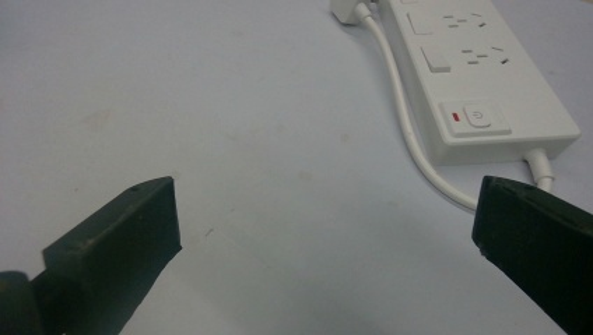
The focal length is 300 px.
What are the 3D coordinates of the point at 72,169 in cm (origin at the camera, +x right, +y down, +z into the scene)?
(-15.3, 0.1, 20.6)

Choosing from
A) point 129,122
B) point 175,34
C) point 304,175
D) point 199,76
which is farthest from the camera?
point 175,34

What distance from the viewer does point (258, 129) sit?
0.730 feet

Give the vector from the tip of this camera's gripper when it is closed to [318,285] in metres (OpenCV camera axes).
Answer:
(0.003, 0.055, 0.051)

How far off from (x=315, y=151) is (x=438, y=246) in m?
0.10

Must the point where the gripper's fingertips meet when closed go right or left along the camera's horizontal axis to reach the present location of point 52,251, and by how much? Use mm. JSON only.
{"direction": "left", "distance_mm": 56}

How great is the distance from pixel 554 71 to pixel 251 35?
0.26 meters

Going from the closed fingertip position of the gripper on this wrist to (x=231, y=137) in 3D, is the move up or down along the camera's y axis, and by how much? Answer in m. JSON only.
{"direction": "up", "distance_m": 0.030}

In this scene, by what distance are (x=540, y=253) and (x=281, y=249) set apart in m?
0.12

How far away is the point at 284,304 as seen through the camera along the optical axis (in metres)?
0.16

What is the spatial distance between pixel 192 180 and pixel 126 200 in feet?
0.42

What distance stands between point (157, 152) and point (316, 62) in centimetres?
14.9

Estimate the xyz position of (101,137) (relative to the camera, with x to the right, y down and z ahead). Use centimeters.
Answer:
(-14.2, -2.3, 22.2)

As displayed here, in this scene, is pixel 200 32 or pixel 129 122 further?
pixel 200 32

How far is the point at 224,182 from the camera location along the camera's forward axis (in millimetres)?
199

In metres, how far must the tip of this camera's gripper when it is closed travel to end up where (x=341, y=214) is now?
0.08

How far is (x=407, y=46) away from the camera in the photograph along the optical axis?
23.3cm

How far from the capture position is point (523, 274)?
0.08m

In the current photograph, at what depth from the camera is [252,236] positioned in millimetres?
179

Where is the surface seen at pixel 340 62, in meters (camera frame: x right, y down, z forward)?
(0.039, -0.091, 0.260)

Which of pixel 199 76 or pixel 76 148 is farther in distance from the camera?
pixel 199 76

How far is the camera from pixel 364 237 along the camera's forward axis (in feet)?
0.58

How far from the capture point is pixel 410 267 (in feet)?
0.55

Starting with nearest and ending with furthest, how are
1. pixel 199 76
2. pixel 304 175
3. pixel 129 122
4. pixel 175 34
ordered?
1. pixel 304 175
2. pixel 129 122
3. pixel 199 76
4. pixel 175 34

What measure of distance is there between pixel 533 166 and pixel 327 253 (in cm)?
14.2

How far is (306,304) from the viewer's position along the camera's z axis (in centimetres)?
15.9
